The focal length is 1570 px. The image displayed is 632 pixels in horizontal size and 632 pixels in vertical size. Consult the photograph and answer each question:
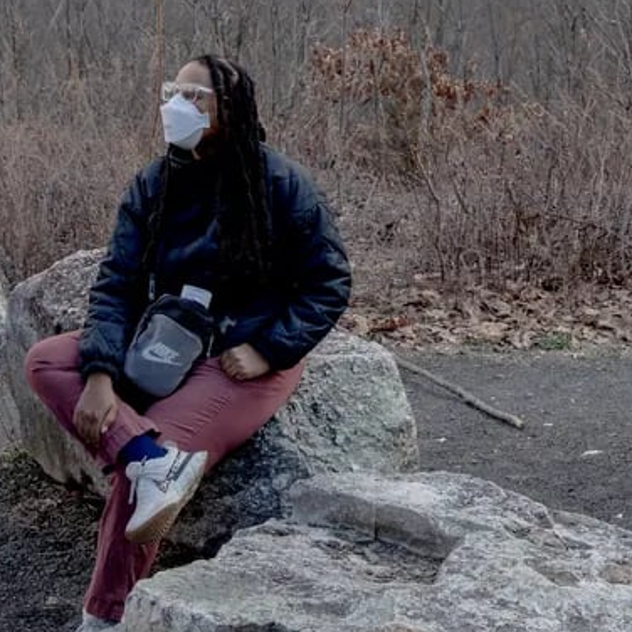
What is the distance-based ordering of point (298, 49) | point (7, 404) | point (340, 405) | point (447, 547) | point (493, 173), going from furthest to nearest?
point (298, 49) → point (493, 173) → point (7, 404) → point (340, 405) → point (447, 547)

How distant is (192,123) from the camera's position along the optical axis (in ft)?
15.2

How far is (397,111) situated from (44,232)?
497 centimetres

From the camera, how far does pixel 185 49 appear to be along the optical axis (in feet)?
63.8

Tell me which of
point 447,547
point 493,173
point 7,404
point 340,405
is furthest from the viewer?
point 493,173

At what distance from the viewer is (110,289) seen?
4.87m

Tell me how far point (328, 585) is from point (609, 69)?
16343mm

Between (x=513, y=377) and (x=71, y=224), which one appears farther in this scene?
(x=71, y=224)

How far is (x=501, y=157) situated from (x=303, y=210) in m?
6.63

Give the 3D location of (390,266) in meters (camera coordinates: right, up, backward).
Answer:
(0.50, 0.33, -10.43)

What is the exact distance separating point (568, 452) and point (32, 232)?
19.5ft

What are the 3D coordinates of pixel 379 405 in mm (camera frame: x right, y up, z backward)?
(222, -314, -5530)

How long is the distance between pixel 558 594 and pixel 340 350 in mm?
1913

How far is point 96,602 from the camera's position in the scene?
4.62 metres

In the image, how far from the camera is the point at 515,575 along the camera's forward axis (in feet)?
13.1

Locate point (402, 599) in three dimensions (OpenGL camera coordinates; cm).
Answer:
(21, -69, -388)

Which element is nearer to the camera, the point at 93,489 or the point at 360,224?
the point at 93,489

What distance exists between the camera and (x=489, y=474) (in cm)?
650

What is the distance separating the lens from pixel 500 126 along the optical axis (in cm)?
1313

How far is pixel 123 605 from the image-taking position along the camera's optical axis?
4548mm

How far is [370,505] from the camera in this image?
4563mm

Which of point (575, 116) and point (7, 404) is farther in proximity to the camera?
point (575, 116)

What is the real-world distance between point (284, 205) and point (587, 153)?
657 cm
